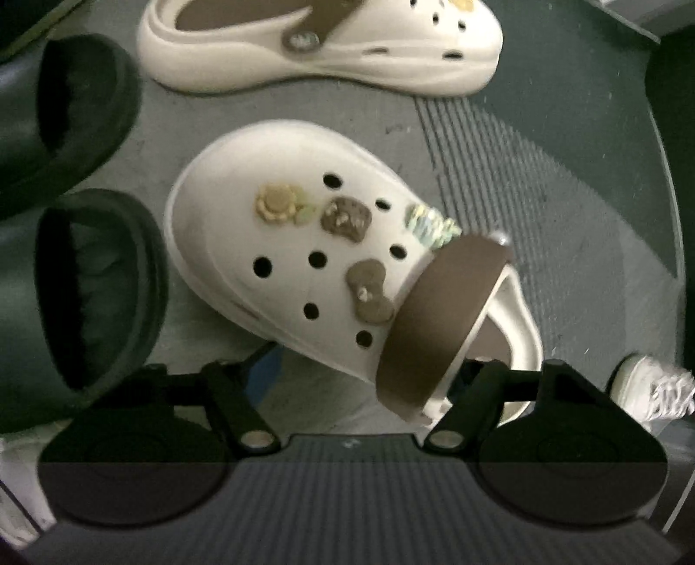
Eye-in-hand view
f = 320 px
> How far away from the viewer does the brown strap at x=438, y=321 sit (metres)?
0.102 metres
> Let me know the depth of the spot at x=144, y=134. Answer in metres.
0.154 metres
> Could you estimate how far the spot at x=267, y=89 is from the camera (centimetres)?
18.0 centimetres
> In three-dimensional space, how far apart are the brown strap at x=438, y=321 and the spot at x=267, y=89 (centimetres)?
17.7 centimetres
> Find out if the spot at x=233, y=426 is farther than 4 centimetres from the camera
yes
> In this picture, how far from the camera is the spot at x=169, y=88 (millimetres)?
156 millimetres
